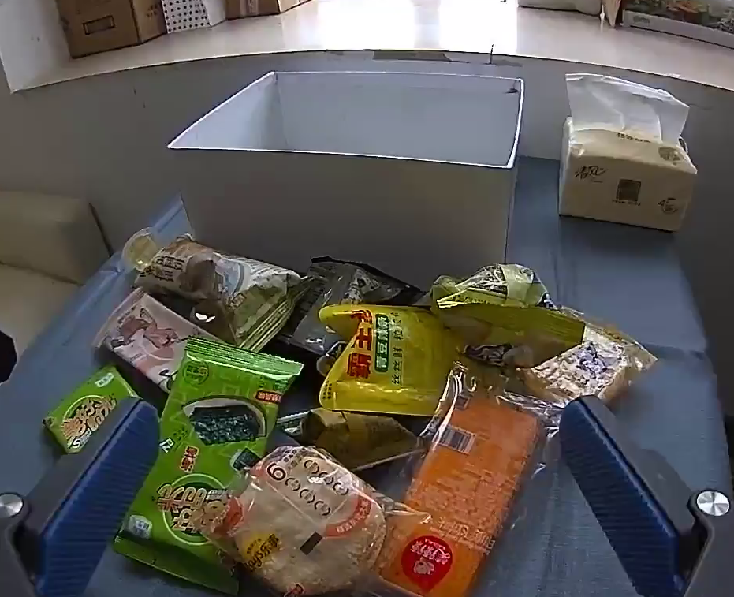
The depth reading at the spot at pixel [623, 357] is 30.4cm.
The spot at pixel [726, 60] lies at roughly 51.7cm from the camera.
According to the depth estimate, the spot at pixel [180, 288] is 37.1cm from the camera.
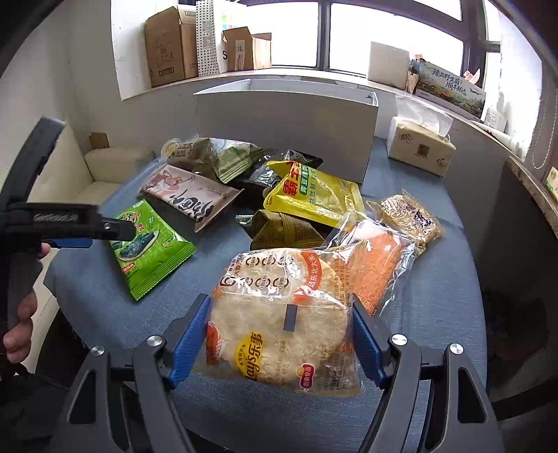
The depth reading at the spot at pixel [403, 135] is 31.5cm.
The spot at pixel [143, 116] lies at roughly 63.1cm from the camera.
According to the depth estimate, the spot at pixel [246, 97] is 25.5cm from the camera.
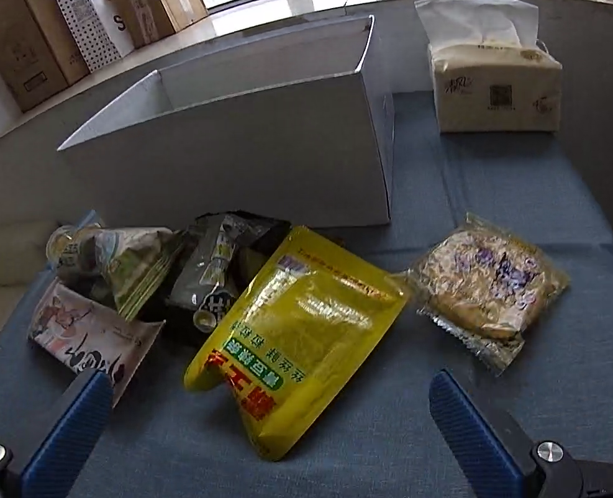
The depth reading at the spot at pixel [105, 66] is 75.1cm.
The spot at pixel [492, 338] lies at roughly 18.0cm from the camera.
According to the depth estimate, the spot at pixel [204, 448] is 18.8cm from the camera.
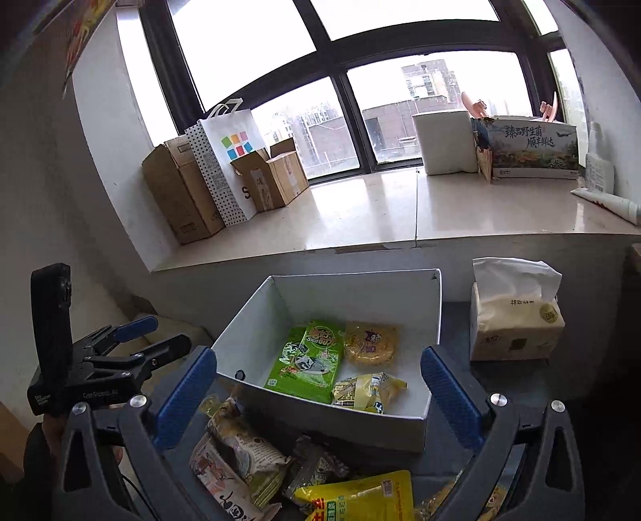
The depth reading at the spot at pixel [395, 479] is 19.0cm.
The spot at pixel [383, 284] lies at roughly 34.7cm from the camera.
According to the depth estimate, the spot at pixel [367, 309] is 38.4cm from the camera.
